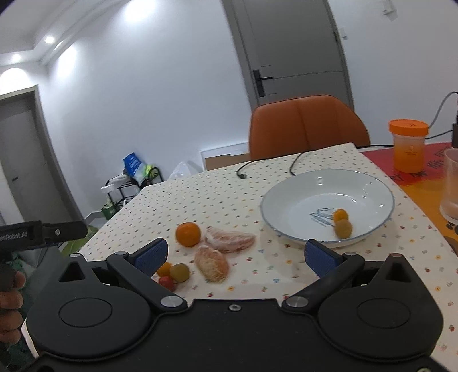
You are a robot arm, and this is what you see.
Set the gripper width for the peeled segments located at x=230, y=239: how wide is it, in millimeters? 34 millimeters.
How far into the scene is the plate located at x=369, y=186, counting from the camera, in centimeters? 31 centimeters.
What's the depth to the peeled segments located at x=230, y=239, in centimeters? 30 centimeters.
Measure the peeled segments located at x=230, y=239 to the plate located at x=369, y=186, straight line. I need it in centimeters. 25 centimeters.
